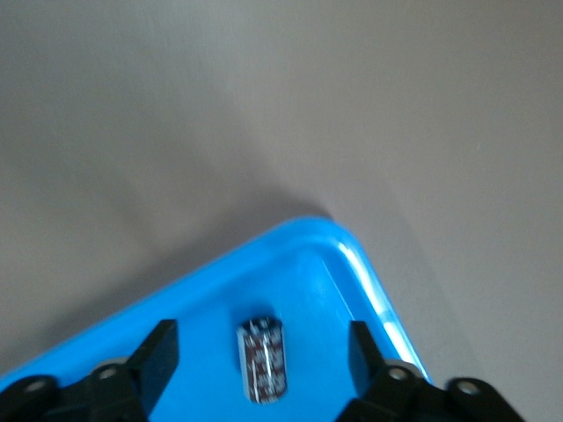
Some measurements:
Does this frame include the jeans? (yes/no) no
How much distance separates the camera from pixel x=416, y=40 in mm? 223 millimetres
how far away is pixel x=123, y=31 from the camera in this shot
Give it in mm. 212 millimetres
Distance of the capacitor from the lens in mm? Write None for anything that's not in the picture. 211 millimetres
